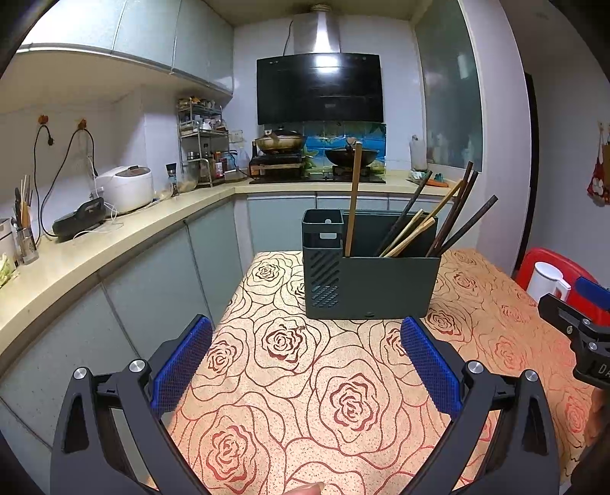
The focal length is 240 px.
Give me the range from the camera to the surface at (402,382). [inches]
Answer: I'd say 9.6in.
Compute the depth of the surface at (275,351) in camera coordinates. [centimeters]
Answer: It's about 31.1cm away.
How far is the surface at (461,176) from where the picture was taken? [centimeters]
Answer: Approximately 95.8cm.
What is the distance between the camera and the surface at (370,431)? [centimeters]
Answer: Maybe 18.7cm.
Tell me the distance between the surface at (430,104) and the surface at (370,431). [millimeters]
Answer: Straight line: 1747mm.
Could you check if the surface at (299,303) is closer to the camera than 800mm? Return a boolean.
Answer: true
